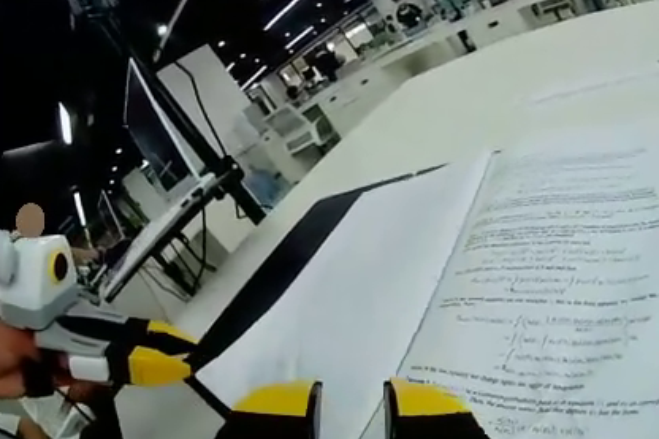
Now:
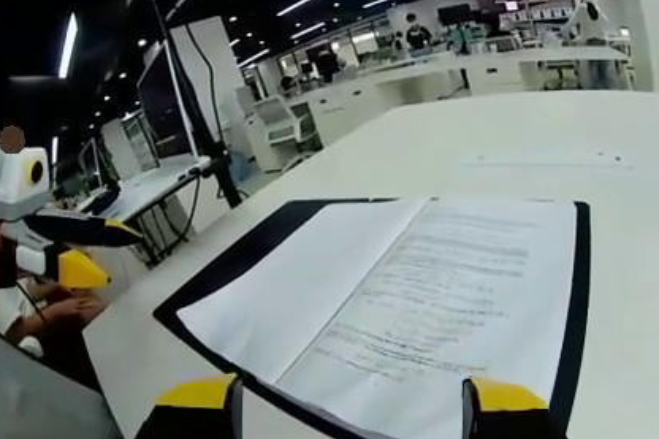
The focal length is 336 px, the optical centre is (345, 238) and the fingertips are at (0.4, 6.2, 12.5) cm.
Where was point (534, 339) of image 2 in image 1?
out of view
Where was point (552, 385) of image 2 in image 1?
out of view
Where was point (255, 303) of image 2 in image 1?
[297, 335]
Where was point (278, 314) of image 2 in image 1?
[329, 349]
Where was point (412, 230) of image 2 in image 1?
[486, 196]
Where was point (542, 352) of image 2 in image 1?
out of view
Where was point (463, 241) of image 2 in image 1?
[562, 195]
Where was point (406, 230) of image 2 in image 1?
[477, 198]
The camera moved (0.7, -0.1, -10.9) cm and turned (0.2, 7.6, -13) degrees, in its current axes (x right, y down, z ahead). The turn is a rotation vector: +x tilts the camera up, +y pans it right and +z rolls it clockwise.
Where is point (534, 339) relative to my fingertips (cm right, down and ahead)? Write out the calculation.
Same point in image 1: out of view, so can't triangulate
Depth ≈ 19.2 cm
Right of the camera ≈ 12.6 cm
Down from the camera ≈ 6.7 cm
Offset = (right, down, depth) − fingertips = (12.6, 6.7, 19.2) − (0.4, 6.2, 12.5) = (12.2, 0.5, 6.7) cm
If I closed now, would that point be between the fingertips? no
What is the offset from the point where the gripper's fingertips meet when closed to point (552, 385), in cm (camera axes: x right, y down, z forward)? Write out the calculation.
Same point in image 1: out of view, so can't triangulate
Depth ≈ 16.0 cm
Right of the camera ≈ 12.5 cm
Down from the camera ≈ 8.9 cm
Offset = (right, down, depth) − fingertips = (12.5, 8.9, 16.0) − (0.4, 6.2, 12.5) = (12.1, 2.7, 3.5) cm
If I closed now, would that point be between the fingertips? no
